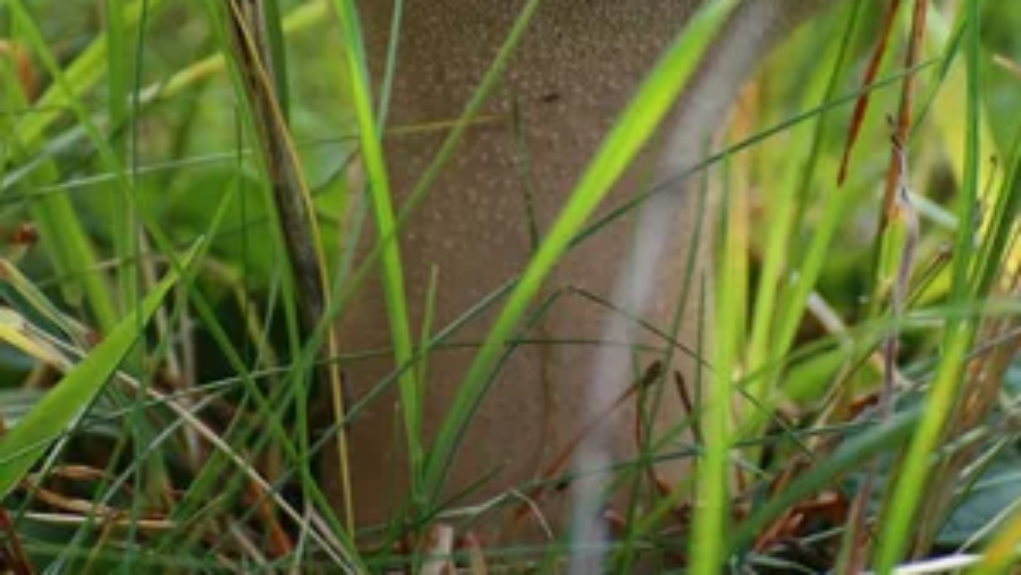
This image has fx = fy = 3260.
(1) What's the distance to the mushroom stem at (556, 331) from the camera position?
A: 380 mm
B: 1032 mm
C: 1700 mm
D: 626 mm
Solution: A
(2) I'd like to know the width of the mushroom stem at (556, 331).
A: 19 mm
B: 41 mm
C: 4 mm
D: 9 mm
Solution: B
(3) So how long's the mushroom stem at (556, 331)?
A: 128 mm
B: 281 mm
C: 58 mm
Solution: C
